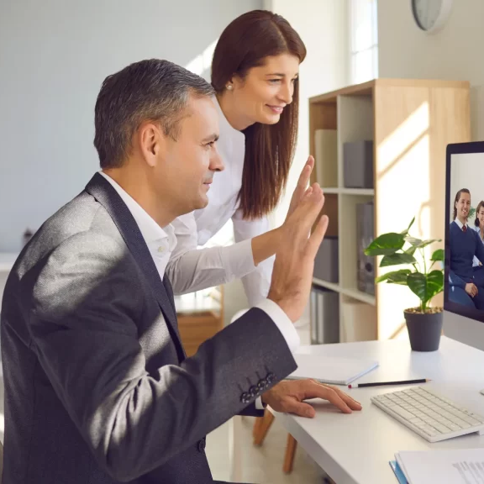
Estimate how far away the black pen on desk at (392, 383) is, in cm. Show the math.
Endpoints: (346, 386), (429, 380)
Physical span ≈ 17.7 cm
Span in pixels = √((429 - 346)² + (386 - 380)²) = 83 px
Focal length ≈ 740 px
Depth = focal length × physical span / span in pixels = 740 × 17.7 / 83 = 157.8 cm
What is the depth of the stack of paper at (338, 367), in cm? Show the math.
Endpoints: (294, 356), (378, 365)
Physical span ≈ 19.2 cm
Span in pixels = √((378 - 294)² + (365 - 356)²) = 84 px
Depth = focal length × physical span / span in pixels = 740 × 19.2 / 84 = 169.1 cm
